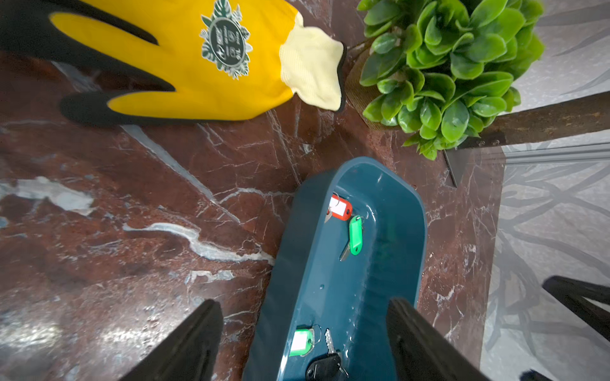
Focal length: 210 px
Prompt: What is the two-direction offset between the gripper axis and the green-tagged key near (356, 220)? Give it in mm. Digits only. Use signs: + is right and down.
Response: [64, 59]

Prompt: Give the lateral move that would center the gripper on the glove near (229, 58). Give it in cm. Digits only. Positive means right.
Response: -5.4

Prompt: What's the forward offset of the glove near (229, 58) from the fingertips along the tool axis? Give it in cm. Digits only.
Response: 11.8

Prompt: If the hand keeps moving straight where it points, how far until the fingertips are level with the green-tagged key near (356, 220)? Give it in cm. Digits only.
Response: 15.1

